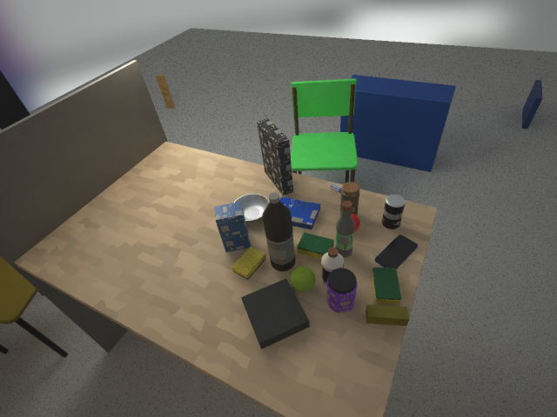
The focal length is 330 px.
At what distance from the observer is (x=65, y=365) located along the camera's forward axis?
183.5cm

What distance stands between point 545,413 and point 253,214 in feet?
5.139

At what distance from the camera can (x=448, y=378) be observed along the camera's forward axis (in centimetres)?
160.9

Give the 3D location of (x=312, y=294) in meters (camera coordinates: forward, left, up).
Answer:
(1.065, -0.110, -0.275)

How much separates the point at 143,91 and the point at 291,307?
1264mm

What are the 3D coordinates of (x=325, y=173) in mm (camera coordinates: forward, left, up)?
(2815, -395, 299)

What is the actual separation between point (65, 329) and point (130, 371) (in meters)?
0.547

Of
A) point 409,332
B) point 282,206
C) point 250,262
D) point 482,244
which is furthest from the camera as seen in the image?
point 482,244

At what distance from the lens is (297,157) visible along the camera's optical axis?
2.236 metres

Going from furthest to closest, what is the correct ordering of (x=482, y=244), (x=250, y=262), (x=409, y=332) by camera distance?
(x=482, y=244), (x=409, y=332), (x=250, y=262)

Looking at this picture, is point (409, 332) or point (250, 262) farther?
point (409, 332)

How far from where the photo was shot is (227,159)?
164.4 cm

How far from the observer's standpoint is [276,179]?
4.636 feet

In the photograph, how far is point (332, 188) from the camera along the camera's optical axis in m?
1.402

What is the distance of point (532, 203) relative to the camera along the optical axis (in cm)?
235.5

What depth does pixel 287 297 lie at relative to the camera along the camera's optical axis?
1021mm

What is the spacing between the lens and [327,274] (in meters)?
1.029

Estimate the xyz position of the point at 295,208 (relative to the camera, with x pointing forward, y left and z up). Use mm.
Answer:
(1312, -67, -2)

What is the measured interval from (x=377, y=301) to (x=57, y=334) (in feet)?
6.338

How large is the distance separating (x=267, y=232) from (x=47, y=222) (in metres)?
0.977

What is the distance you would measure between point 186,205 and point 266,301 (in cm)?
62.0

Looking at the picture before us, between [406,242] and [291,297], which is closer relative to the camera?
[291,297]
